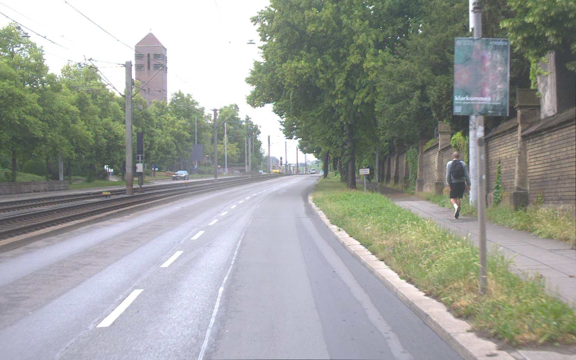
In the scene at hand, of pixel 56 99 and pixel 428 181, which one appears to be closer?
pixel 428 181

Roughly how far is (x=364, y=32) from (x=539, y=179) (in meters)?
32.4

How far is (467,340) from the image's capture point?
8.92 meters

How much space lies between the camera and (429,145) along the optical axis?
50346mm

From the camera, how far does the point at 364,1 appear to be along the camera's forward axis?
216ft

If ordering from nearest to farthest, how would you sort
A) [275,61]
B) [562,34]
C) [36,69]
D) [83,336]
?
[83,336] < [562,34] < [275,61] < [36,69]

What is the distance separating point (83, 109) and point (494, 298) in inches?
2811

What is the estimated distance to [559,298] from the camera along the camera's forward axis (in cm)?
1005

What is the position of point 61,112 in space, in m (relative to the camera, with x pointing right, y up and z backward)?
(-17.02, 4.83, -77.89)

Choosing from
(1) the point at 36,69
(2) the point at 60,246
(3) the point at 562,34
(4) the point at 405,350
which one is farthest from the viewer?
(1) the point at 36,69

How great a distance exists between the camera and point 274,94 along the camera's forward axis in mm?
59754

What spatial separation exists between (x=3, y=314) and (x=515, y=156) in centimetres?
1818

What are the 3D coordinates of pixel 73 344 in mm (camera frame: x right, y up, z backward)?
(-1921, -1509, -9279)

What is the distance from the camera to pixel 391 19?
56798 mm

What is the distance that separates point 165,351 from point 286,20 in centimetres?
4798

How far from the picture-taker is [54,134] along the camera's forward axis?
7689cm

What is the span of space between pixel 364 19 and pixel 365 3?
651cm

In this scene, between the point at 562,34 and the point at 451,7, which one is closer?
the point at 562,34

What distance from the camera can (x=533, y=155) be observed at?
2399 centimetres

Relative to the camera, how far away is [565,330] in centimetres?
806

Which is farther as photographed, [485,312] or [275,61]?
[275,61]

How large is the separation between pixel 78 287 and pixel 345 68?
4306cm

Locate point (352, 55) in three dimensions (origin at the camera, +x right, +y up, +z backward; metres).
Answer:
(3.60, 6.47, -55.49)
